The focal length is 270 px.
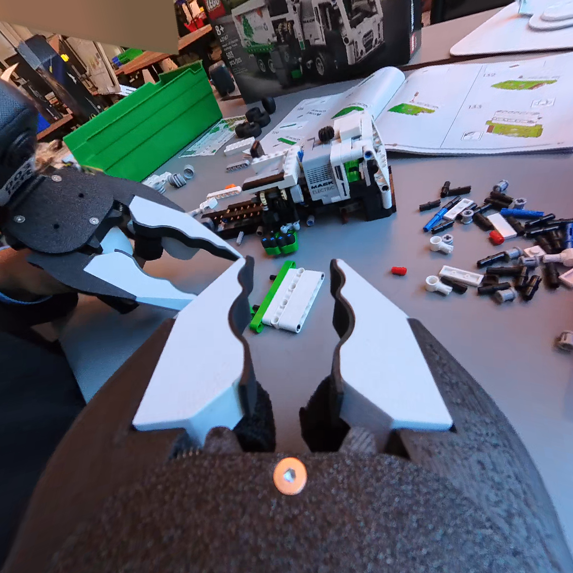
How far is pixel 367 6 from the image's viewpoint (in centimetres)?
39.5

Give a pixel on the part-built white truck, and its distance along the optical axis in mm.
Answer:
[339, 172], 213 mm

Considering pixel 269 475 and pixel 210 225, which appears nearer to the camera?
pixel 269 475

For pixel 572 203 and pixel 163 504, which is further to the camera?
pixel 572 203

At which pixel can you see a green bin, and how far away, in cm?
[146, 123], 52.3 cm

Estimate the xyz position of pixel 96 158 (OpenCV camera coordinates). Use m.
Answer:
(-0.334, -0.225, 0.493)

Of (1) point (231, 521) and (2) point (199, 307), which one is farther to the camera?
(2) point (199, 307)

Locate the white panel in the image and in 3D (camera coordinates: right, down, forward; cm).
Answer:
(295, 298), at (0.7, 1.0, 21.3)

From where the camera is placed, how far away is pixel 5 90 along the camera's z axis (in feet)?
0.454

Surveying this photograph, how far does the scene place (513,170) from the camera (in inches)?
8.51

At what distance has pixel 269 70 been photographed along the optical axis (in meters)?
0.536

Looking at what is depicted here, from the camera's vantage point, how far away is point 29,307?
0.284 m

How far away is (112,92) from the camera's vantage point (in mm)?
1045

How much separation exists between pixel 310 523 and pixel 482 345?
0.150 meters

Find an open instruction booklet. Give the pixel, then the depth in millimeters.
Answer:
(478, 105), 279 millimeters

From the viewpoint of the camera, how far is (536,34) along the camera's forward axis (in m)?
0.322

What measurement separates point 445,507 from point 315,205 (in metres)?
0.247

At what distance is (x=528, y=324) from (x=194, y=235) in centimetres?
24.2

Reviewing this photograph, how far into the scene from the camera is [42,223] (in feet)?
0.648

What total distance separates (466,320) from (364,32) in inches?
19.20

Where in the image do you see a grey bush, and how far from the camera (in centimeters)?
(566, 342), 12.9 centimeters

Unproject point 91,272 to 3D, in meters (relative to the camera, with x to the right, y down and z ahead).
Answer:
(-0.142, -0.010, 0.203)
